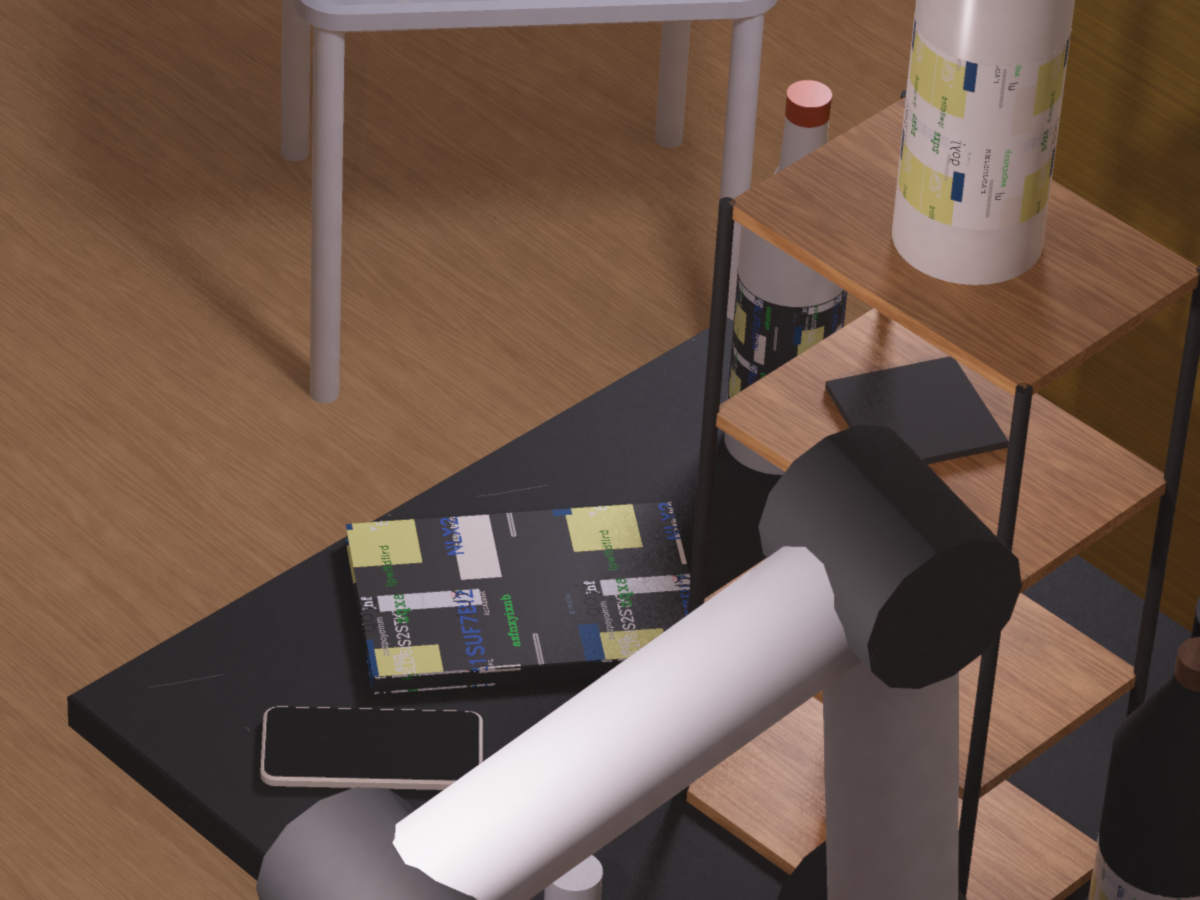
<question>In the actual world, the phone @ x=369, y=747 is how far from the book @ x=514, y=594?</question>
<answer>0.17 m</answer>
<question>Distance from camera: which is greater, the spot at pixel x=943, y=7 or the book @ x=514, y=594?</question>
<answer>the book @ x=514, y=594</answer>
<question>Estimate the camera's range to the phone @ x=369, y=747.</question>
<answer>3.24 m</answer>
<question>Could you estimate how far the spot at pixel x=484, y=562 is from the camera?</question>
<answer>3.37 m</answer>
